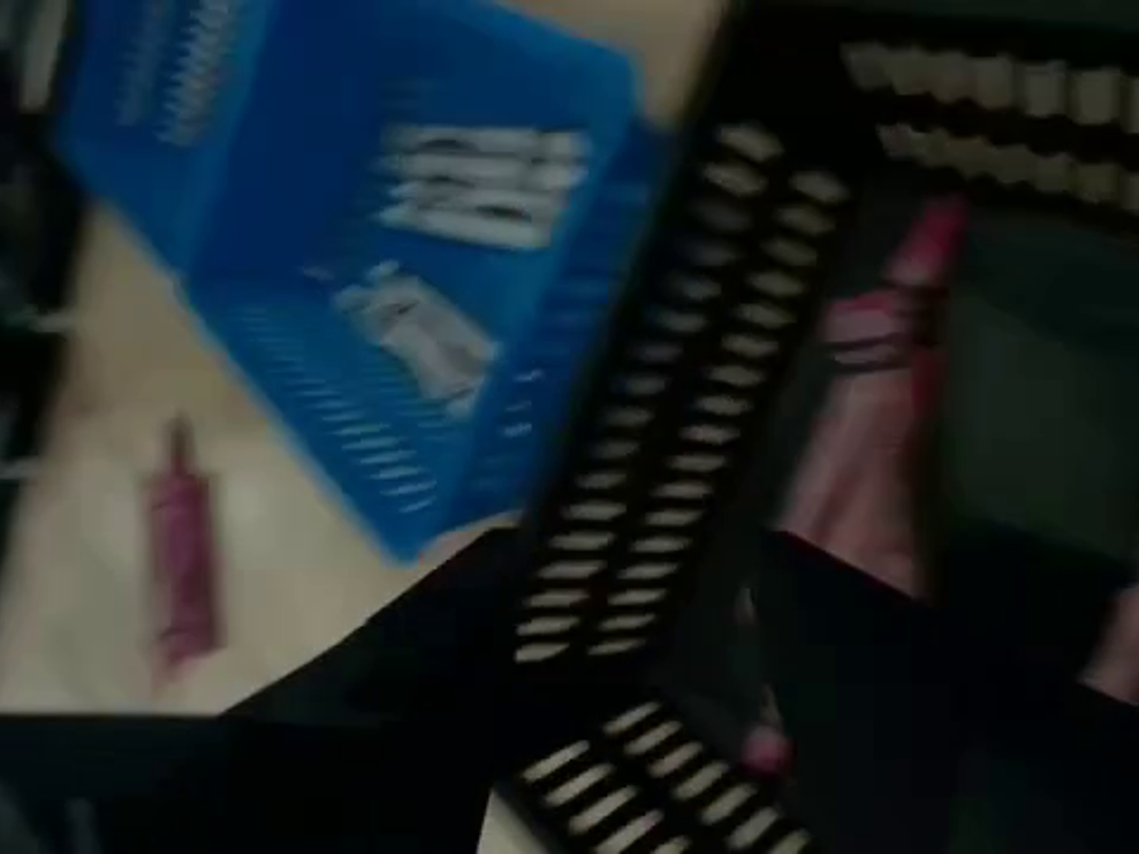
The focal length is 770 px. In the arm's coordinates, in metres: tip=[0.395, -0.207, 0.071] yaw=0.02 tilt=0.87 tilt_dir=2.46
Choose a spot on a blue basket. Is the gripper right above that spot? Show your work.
Blue basket: pixel (376, 164)
Spot straight below the gripper: (841, 564)
Offset right in the picture ≈ -0.144 m
Offset up in the picture ≈ 0.134 m
Picture right, in the arm's axes = (cos(yaw), sin(yaw)) = (cos(0.02), sin(0.02)) = (1.000, 0.020)
Picture up, in the arm's axes = (-sin(yaw), cos(yaw)) = (-0.020, 1.000)
Move = offset right × picture right + offset up × picture up = -0.144 × (1.000, 0.020) + 0.134 × (-0.020, 1.000) = (-0.147, 0.131) m
Target = tip + move = (0.395, -0.207) + (-0.147, 0.131) = (0.248, -0.076) m
Distance to move = √((-0.147)² + 0.131²) = 0.197 m
Lined up (within 0.02 m)? 0.197 ≥ 0.02, so no
